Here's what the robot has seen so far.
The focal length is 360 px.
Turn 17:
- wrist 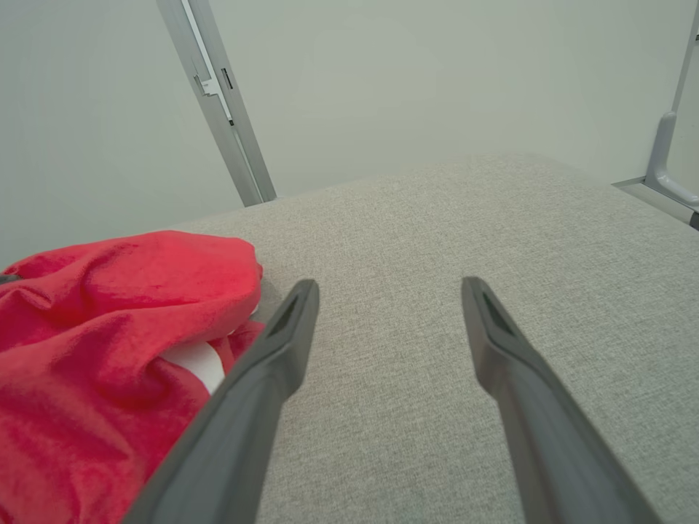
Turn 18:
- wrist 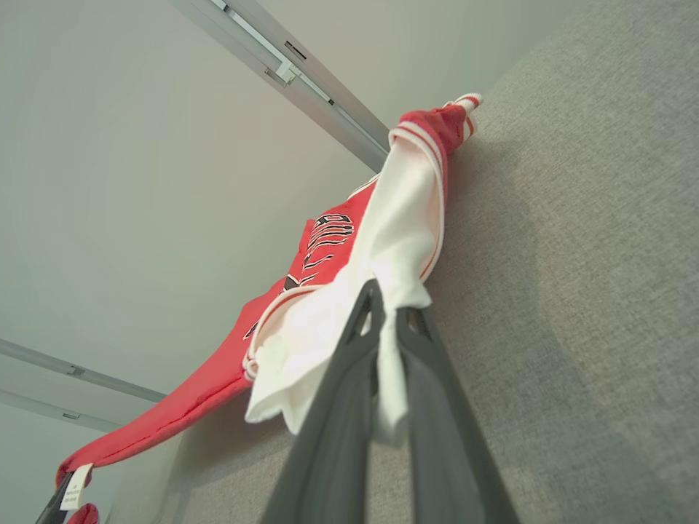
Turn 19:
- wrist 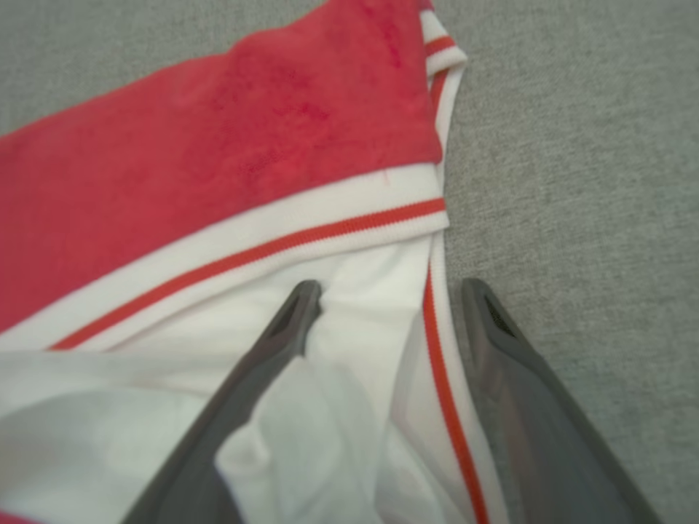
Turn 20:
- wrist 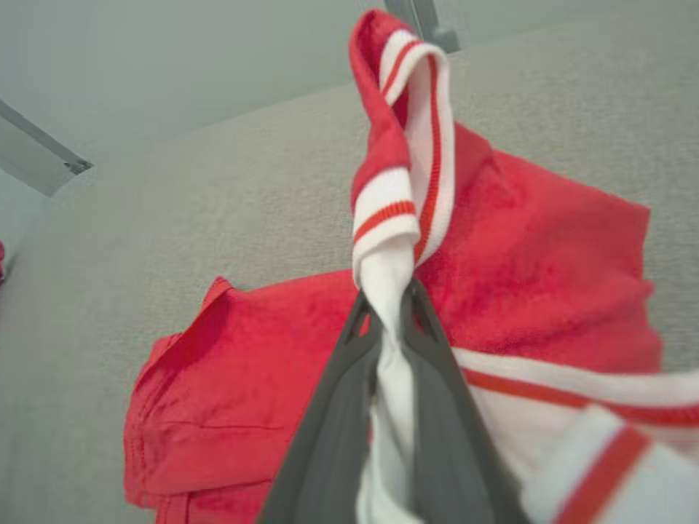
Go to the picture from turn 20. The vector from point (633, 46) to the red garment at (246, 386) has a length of 361 millimeters.
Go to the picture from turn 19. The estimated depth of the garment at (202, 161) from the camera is 111 millimeters.
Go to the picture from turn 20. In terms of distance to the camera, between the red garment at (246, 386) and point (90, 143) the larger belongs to point (90, 143).
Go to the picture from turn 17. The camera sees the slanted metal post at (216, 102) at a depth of 678 millimeters.
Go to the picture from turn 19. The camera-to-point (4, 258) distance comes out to 123 millimeters.
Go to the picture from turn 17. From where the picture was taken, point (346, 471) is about 177 millimeters away.
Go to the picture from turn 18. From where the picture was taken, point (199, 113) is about 592 millimeters away.
